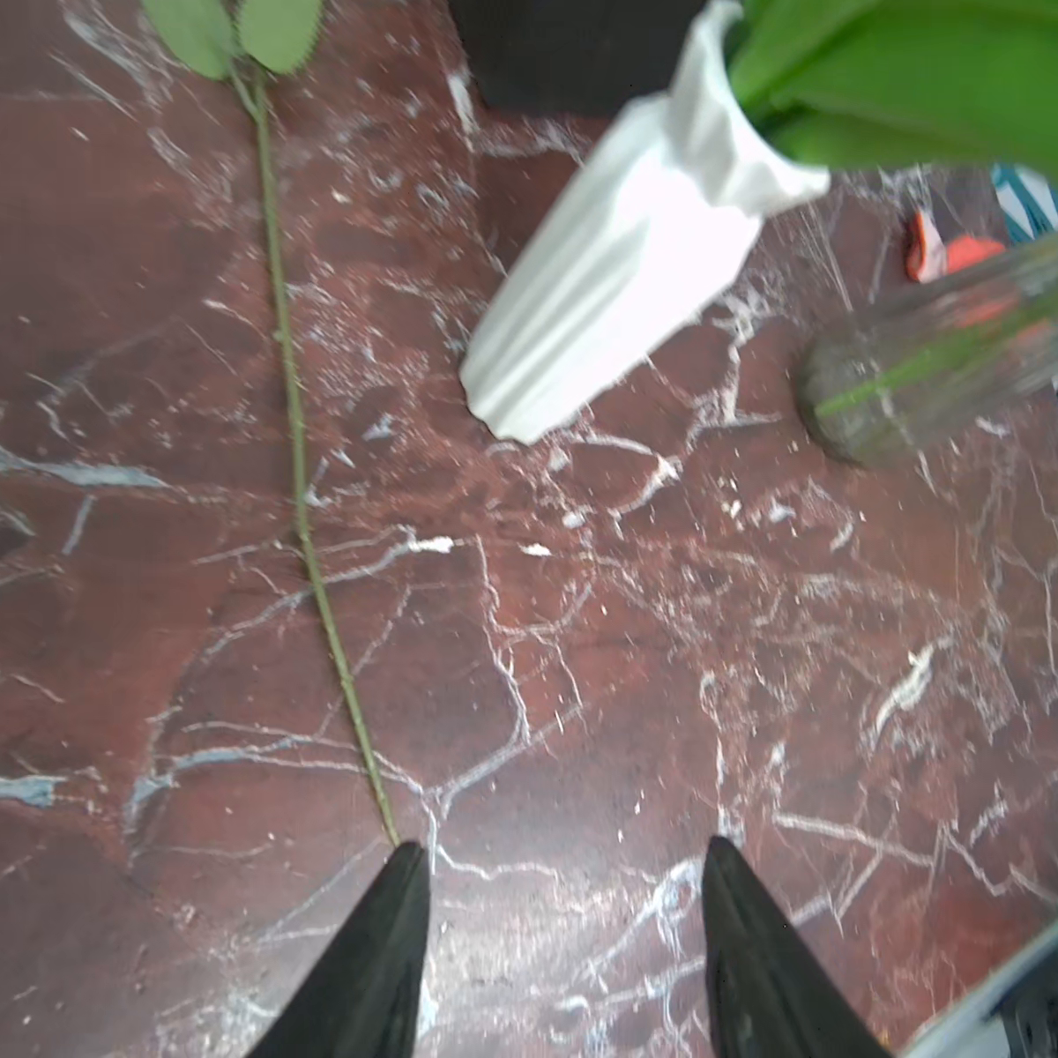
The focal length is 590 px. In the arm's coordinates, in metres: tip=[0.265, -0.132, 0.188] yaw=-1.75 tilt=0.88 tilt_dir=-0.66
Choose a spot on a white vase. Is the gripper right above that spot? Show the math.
White vase: pixel (637, 248)
Going straight down, the gripper lands at: (350, 770)
Gap right in the picture ≈ 0.042 m
Gap up in the picture ≈ 0.149 m
Picture right, in the arm's axes = (cos(yaw), sin(yaw)) = (cos(-1.75), sin(-1.75)) = (-0.178, -0.984)
Picture up, in the arm's axes = (-sin(yaw), cos(yaw)) = (0.984, -0.178)
Move = gap right × picture right + gap up × picture up = 0.042 × (-0.178, -0.984) + 0.149 × (0.984, -0.178) = (0.139, -0.068) m
New position = tip + move = (0.265, -0.132) + (0.139, -0.068) = (0.404, -0.200) m
Distance to move = √(0.139² + (-0.068)²) = 0.155 m
Lined up (within 0.02 m)? 0.155 ≥ 0.02, so no
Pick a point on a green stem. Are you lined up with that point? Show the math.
Green stem: pixel (256, 100)
Going straight down, the gripper lands at: (350, 770)
Gap right in the picture ≈ -0.072 m
Gap up in the picture ≈ 0.280 m
Picture right, in the arm's axes = (cos(yaw), sin(yaw)) = (cos(-1.75), sin(-1.75)) = (-0.178, -0.984)
Picture up, in the arm's axes = (-sin(yaw), cos(yaw)) = (0.984, -0.178)
Move = gap right × picture right + gap up × picture up = -0.072 × (-0.178, -0.984) + 0.280 × (0.984, -0.178) = (0.288, 0.021) m
New position = tip + move = (0.265, -0.132) + (0.288, 0.021) = (0.553, -0.111) m
Distance to move = √(0.288² + 0.021²) = 0.289 m
Lined up (within 0.02 m)? 0.289 ≥ 0.02, so no
